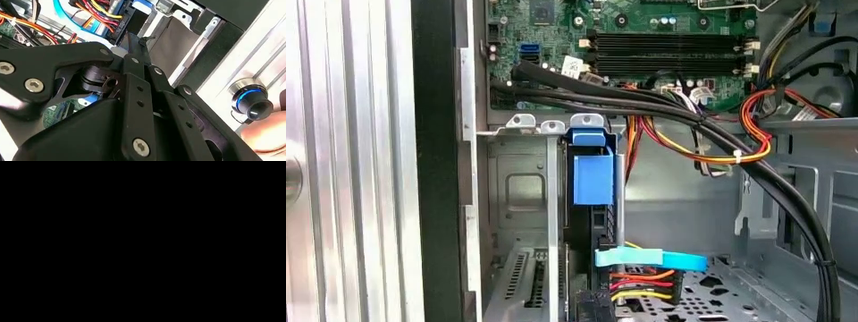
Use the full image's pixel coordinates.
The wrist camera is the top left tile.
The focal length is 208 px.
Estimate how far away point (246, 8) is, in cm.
16.1
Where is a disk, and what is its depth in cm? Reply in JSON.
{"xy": [138, 6], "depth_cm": 17.4}
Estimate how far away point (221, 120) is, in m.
0.11
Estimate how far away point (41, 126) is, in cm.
7.1
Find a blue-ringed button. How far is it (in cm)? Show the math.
Location: (249, 100)
Edges: (246, 77), (255, 120)
Apparent size = sqrt((255 - 246)**2 + (120 - 77)**2) = 44 px
Actual size ~ 7.7 cm
Depth = focal length * actual size / apparent size = 208 * 7.7 / 44 = 36.4 cm
